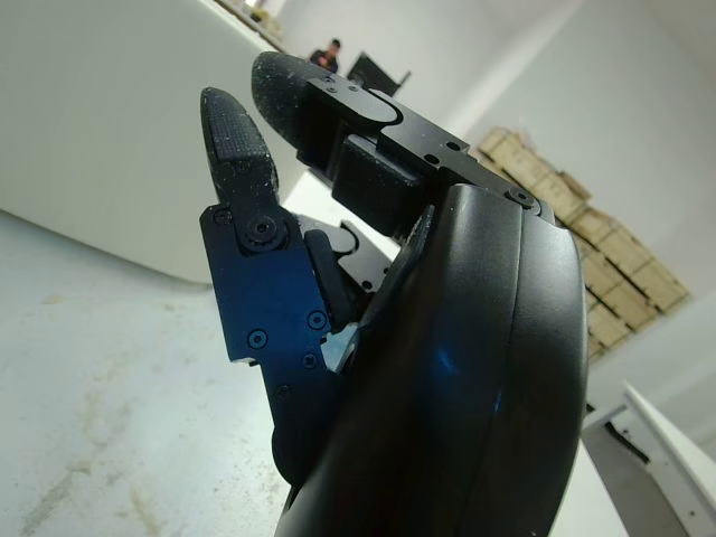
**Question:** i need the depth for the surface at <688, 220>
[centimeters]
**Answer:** About 273.0 centimeters.

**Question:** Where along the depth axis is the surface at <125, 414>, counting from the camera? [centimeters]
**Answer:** About 17.7 centimeters.

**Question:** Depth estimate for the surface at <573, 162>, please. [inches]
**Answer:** About 113.6 inches.

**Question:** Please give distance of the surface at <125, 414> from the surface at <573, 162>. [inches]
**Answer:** About 139.4 inches.

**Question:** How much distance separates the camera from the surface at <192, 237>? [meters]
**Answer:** About 0.251 meters.

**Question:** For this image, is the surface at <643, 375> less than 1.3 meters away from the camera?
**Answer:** No.

